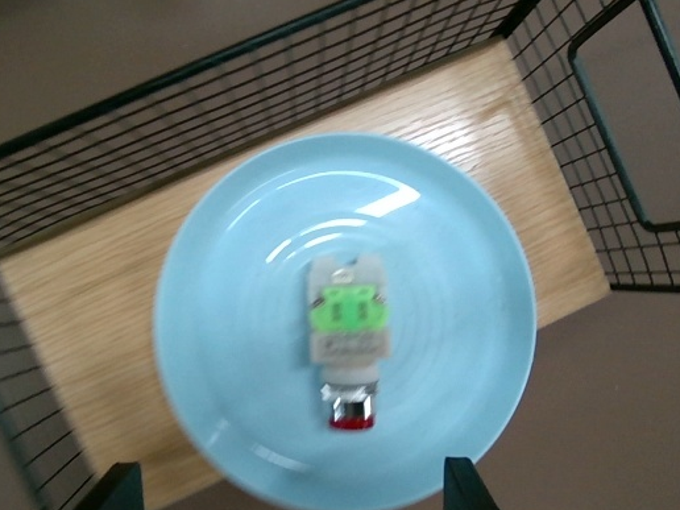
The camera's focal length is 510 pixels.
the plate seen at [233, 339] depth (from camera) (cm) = 26
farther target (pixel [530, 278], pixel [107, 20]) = pixel [107, 20]
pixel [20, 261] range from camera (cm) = 25
